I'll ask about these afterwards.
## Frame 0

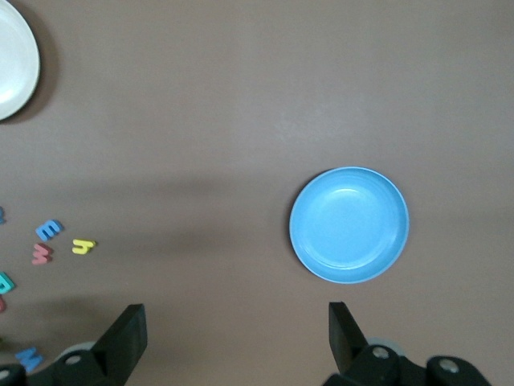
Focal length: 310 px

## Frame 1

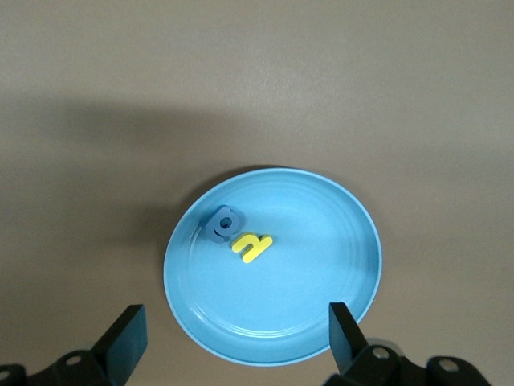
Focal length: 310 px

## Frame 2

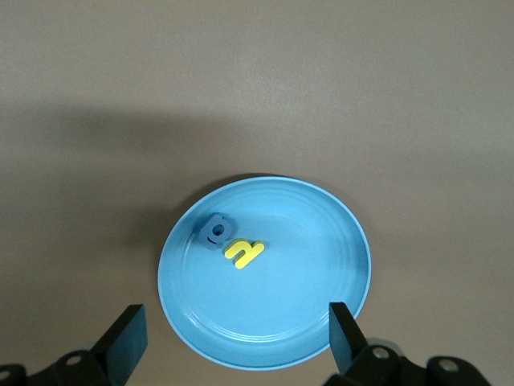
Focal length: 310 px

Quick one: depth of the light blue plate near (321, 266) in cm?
30.9 cm.

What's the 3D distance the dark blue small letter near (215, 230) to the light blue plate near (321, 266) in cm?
11.2 cm.

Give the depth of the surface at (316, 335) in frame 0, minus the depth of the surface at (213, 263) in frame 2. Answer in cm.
26.5 cm.

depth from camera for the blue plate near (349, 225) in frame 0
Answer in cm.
53.0 cm.

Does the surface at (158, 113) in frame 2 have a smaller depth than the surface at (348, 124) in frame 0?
Yes.

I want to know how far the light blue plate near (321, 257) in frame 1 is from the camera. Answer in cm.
30.0 cm.

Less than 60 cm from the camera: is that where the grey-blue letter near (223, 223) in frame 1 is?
Yes.

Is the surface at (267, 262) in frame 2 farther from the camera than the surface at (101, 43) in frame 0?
No.

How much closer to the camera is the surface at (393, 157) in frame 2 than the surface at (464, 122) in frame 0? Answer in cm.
22.0 cm.

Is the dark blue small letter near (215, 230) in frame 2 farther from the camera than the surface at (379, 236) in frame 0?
No.

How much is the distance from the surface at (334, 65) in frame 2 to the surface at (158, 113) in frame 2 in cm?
15.7 cm.

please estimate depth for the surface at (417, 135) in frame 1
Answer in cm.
28.3 cm.

